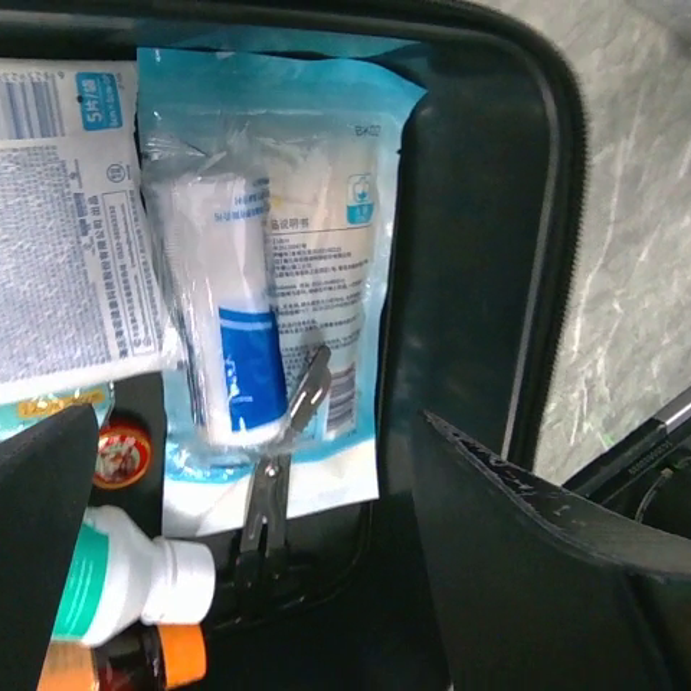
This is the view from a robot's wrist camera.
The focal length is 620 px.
Input: Along the approach direction, how far is the blue-white packet at pixel (x=297, y=115) past the fingertips in cm? Reply in plain English.
Output: Roughly 10.2 centimeters.
Input: What side-to-side motion aligns the claw with the white bottle at pixel (x=136, y=579) in cm? Reply in plain English.
Output: Roughly 4.1 centimeters to the left for the white bottle at pixel (x=136, y=579).
Input: What left-right shift would put the TCP in line with the blue-white packet at pixel (x=297, y=115) in cm? Reply in plain English.
Output: Looks like 1.2 centimeters to the right.
